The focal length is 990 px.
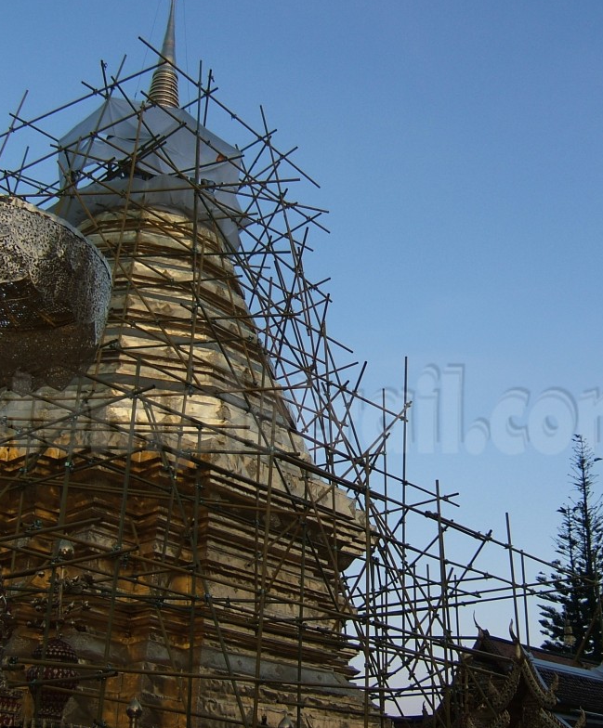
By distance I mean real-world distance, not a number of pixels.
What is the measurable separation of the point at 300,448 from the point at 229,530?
2.72 meters

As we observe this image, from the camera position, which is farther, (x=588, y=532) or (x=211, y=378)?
(x=588, y=532)

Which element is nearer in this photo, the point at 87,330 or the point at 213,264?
the point at 87,330

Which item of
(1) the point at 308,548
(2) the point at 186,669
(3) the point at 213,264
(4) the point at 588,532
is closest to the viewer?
(2) the point at 186,669

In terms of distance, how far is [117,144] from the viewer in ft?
56.3

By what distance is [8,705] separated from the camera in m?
6.11

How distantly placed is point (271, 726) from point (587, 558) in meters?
24.3

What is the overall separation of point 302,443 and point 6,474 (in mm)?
4659

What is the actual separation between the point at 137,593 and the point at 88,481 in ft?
4.84

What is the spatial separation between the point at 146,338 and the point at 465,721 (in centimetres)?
643

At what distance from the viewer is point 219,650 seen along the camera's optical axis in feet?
38.2

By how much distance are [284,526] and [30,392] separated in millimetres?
4358

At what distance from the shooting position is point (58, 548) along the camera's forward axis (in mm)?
10580

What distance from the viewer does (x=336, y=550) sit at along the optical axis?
13408 mm

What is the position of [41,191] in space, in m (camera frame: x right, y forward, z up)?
(-4.26, 15.90, 2.82)

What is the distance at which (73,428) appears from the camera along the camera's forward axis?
38.7 ft

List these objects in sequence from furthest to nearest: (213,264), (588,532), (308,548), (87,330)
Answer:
(588,532), (213,264), (308,548), (87,330)

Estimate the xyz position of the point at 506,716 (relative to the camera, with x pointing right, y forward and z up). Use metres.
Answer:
(2.27, 11.18, -3.90)

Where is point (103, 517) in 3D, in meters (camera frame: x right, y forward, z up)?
(-2.36, 11.75, -1.83)

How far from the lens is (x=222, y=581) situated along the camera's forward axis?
1208 cm

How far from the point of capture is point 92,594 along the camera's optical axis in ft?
35.3

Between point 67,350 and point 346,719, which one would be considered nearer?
point 67,350

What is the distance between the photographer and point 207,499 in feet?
39.8
